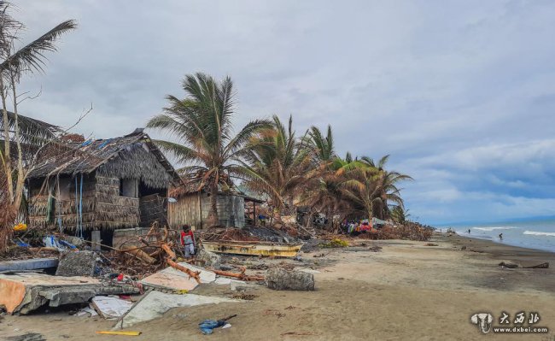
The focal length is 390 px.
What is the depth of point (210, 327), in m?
5.496
